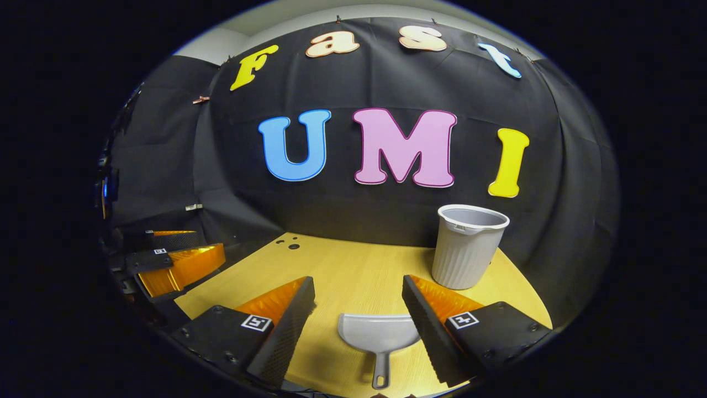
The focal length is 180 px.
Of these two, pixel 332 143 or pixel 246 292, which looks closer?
pixel 246 292

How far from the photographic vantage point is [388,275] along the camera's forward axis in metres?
0.506

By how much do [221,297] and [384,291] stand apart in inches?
18.79

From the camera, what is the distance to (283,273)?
0.509 m

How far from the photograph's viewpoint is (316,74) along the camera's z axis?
1.587ft

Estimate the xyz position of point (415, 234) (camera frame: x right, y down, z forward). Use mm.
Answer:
(234, 134, 645)

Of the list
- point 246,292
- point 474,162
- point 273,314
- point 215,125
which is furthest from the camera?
point 215,125

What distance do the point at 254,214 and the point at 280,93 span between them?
2.102ft

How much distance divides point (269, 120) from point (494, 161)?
86.8 centimetres

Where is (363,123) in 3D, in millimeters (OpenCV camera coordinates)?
(29, -298, 527)

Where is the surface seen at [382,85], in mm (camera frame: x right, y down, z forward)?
(93, -442, 460)

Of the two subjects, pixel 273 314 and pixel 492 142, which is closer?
pixel 273 314

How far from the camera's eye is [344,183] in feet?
2.066

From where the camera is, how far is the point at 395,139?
523 mm

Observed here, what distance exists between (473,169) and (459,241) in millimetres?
307

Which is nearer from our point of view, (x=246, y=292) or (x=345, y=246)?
(x=246, y=292)

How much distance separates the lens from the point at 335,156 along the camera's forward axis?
23.50 inches

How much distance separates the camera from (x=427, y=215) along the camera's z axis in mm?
605

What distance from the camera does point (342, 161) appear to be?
599 mm

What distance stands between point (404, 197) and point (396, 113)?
32.8cm

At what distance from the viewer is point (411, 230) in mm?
644

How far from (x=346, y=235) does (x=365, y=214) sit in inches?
5.77

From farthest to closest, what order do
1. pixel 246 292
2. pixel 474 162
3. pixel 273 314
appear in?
pixel 474 162, pixel 246 292, pixel 273 314
